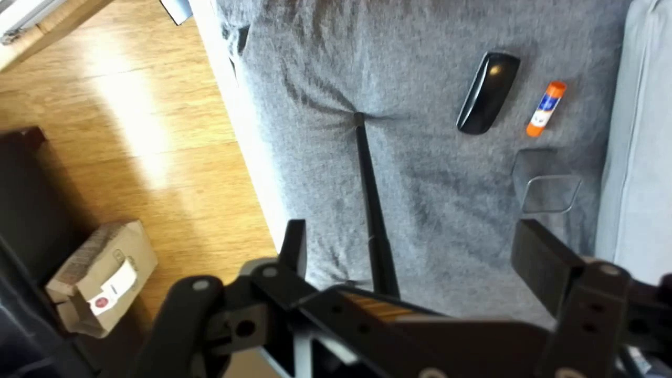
Query: Quick one: depth of the spot at pixel (595, 112)? Use centimeters. Number only.
Result: 72.1
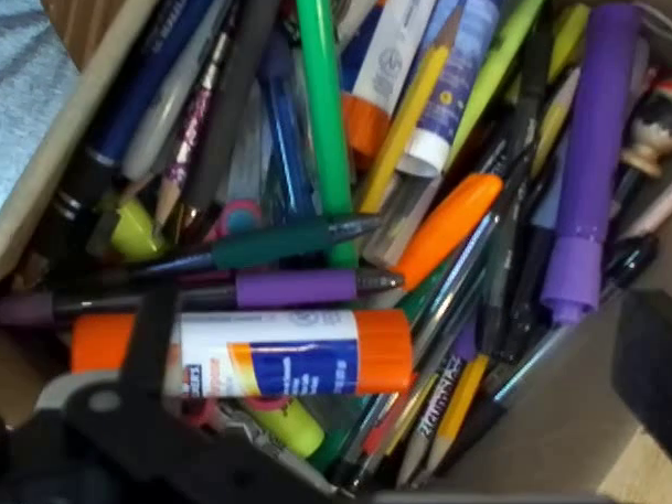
Query: Quick one: depth of the purple marker located at (597, 150)? Use centimeters. Number only.
Result: 29.4
